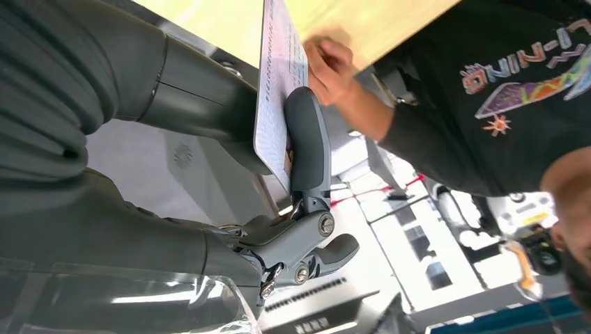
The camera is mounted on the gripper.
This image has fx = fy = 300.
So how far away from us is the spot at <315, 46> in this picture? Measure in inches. 17.5
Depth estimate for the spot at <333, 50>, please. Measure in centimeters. 45.5
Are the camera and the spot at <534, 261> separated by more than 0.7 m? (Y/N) Y
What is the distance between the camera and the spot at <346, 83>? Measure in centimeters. 48.9
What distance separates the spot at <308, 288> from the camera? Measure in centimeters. 484.6
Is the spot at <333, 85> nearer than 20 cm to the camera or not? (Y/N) N
